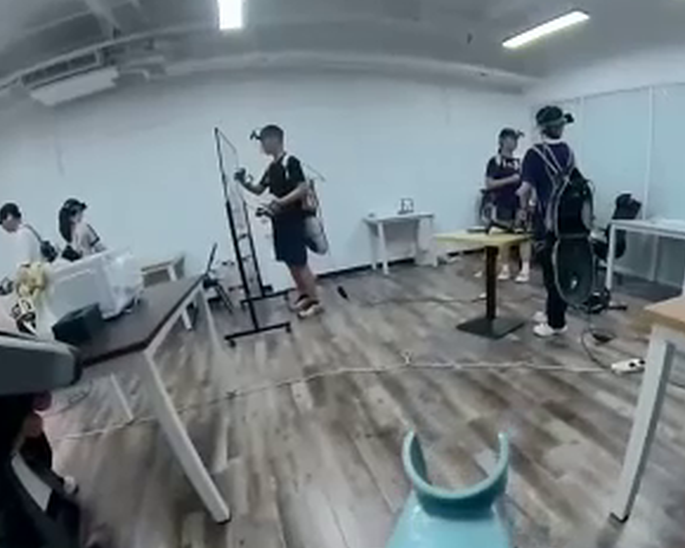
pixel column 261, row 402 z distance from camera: 2.12 metres
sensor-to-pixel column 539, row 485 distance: 1.00 metres
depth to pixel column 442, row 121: 5.26 metres
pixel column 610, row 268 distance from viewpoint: 3.13 metres
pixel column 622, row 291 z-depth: 3.00 metres
